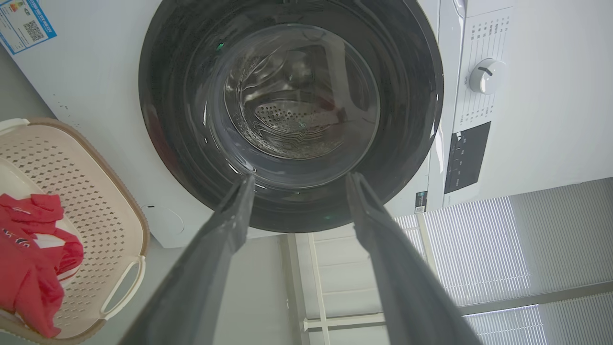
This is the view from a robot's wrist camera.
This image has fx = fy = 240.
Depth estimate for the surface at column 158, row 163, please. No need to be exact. ~49 centimeters.
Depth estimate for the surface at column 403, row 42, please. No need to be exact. ~33 centimeters.
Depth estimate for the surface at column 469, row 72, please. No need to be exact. ~39 centimeters.
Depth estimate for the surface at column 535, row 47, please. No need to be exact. ~38 centimeters.
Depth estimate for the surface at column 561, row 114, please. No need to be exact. ~45 centimeters.
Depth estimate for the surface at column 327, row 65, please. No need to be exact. ~41 centimeters.
